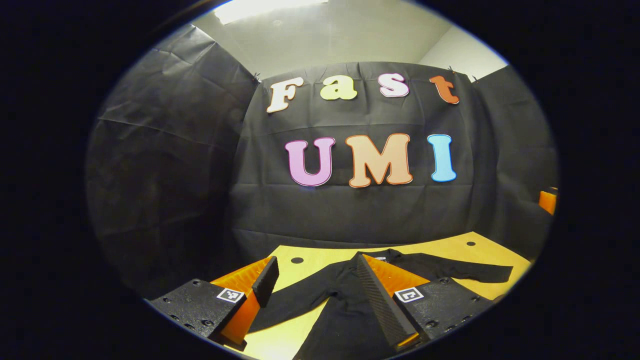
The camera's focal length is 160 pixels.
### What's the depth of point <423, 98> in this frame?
About 695 millimeters.

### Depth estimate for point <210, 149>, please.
About 671 millimeters.

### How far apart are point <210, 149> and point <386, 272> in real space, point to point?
About 891 millimeters.

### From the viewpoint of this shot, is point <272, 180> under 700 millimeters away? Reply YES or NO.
NO.

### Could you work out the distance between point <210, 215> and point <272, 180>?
About 441 millimeters.

